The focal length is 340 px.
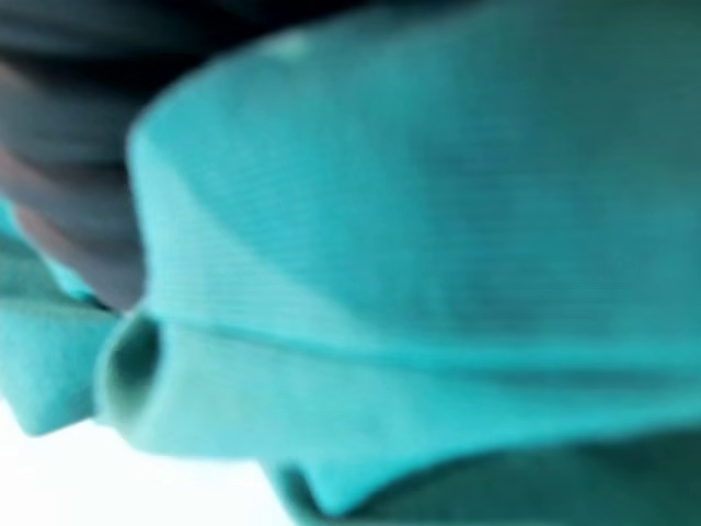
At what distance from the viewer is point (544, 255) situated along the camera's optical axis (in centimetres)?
4.1

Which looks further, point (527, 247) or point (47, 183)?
point (47, 183)

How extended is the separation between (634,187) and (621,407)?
1.00 inches

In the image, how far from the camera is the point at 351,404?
0.049 meters

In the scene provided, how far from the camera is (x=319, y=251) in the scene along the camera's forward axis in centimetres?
4.6

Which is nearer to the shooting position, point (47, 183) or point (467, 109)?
point (467, 109)

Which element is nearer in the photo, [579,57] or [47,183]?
[579,57]

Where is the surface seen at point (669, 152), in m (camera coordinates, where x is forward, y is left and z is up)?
(0.038, -0.037, 0.014)

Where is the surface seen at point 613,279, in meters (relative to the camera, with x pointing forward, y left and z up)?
(0.040, -0.032, 0.000)

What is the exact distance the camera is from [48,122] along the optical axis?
0.058 m

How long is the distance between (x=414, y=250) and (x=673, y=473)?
46 mm

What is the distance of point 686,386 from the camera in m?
0.039

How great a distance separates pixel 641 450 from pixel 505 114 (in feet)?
0.158

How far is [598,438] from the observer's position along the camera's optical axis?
4.8 centimetres

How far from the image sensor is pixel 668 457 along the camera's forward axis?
0.046 meters

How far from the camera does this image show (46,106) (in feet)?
0.182

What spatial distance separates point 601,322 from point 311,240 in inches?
1.41

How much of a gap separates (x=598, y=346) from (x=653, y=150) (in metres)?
0.023

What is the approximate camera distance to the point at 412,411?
0.046 meters

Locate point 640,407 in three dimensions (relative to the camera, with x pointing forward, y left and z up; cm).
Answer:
(4.0, -3.6, -1.5)
